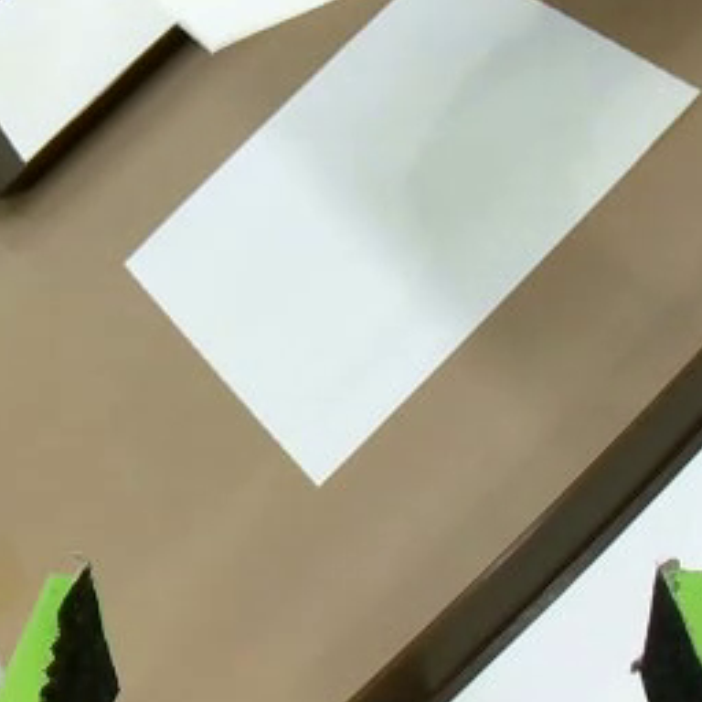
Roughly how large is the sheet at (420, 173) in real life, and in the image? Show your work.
Physical size ≈ 29.3 cm
Opposite edges: (219, 375), (572, 22)
Size in pixels = √((572 - 219)² + (375 - 22)²) = 499 px
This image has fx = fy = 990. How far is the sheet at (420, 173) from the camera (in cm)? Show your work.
Depth = focal length × physical size / size in pixels = 990 × 29.3 / 499 = 58.1 cm
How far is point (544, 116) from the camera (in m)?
0.547
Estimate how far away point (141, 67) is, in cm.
66.6
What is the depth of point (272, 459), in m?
0.514
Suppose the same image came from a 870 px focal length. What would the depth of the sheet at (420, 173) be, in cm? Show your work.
Depth = focal length × physical size / size in pixels = 870 × 29.3 / 499 = 51.1 cm
